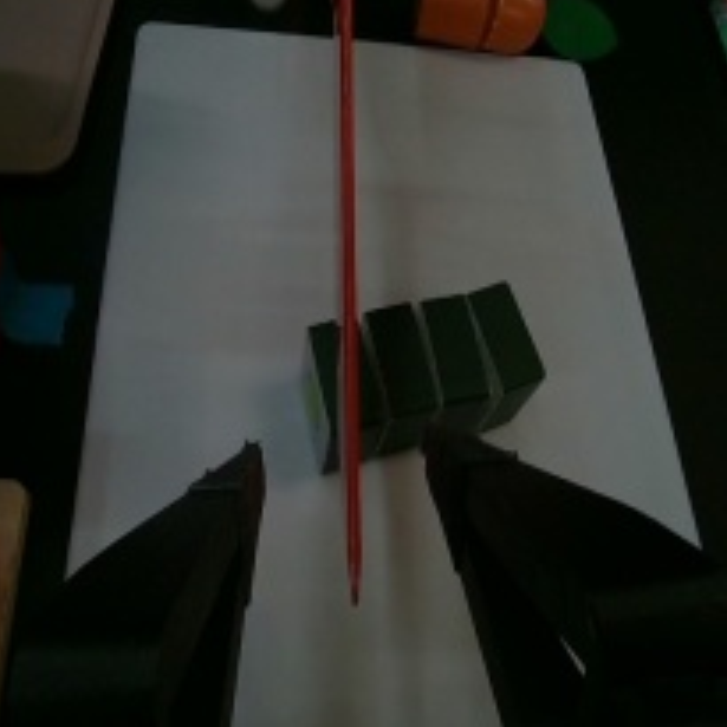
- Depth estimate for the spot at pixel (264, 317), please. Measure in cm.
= 25.6
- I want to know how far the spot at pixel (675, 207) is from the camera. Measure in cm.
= 32.2
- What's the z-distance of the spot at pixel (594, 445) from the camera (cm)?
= 25.3
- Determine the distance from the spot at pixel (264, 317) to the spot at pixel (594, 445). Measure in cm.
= 15.8
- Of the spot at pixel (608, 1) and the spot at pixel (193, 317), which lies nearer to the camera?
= spot at pixel (193, 317)
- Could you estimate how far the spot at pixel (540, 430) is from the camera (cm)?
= 25.2
